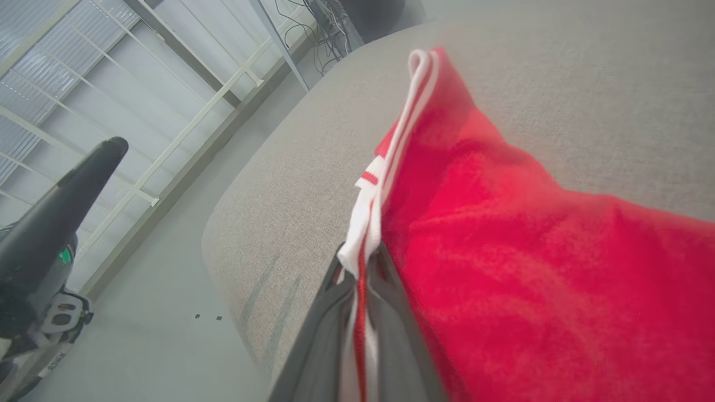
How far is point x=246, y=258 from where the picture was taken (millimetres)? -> About 312 mm from the camera.
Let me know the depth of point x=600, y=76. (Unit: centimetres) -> Close to 16.2 cm.
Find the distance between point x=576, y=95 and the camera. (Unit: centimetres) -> Depth: 16.4 cm.
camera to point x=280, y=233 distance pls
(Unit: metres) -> Somewhere near 0.289 m.
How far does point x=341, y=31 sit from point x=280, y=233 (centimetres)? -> Approximately 138.1 cm.
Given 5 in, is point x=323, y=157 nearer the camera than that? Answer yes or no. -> No.
